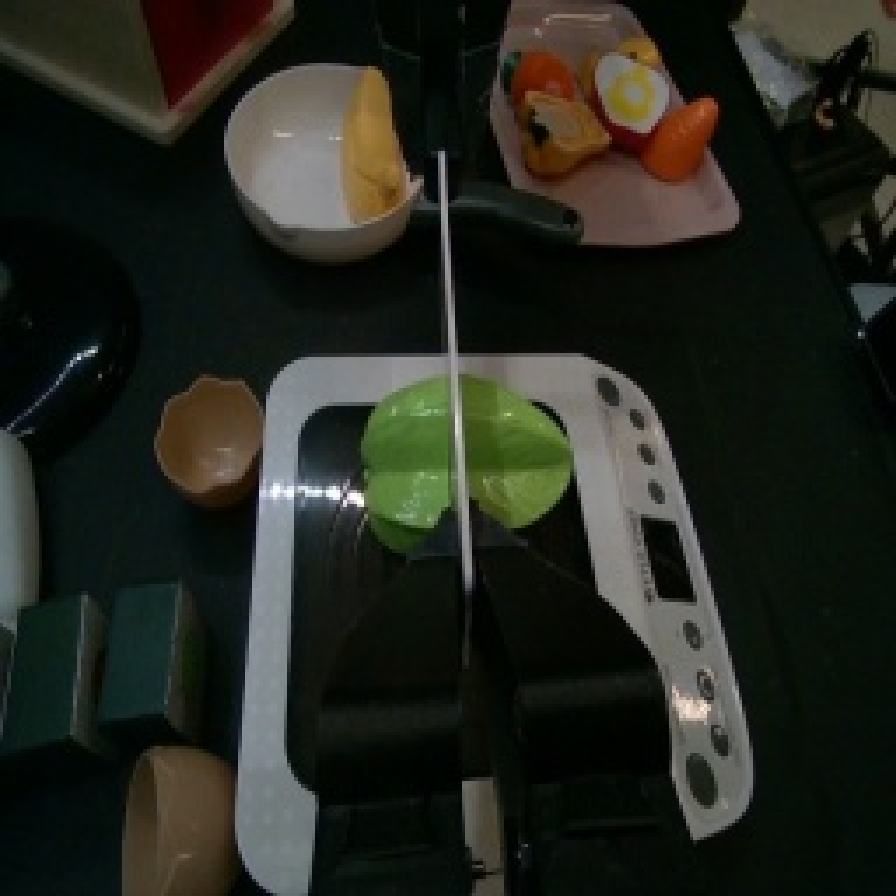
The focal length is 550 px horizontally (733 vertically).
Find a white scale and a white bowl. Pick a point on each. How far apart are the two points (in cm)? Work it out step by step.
White scale: pixel (628, 477), depth ≈ 21.7 cm
White bowl: pixel (285, 138), depth ≈ 30.8 cm
Offset across the image ≈ 21.5 cm
Depth offset = 30.8 − 21.7 = 9.1 cm
Distance = √(offset across the image² + depth offset²) = √(21.5² + 9.1²) = 23.3 cm
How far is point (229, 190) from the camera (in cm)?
29.6
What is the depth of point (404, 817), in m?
0.070
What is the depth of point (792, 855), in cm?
18.4
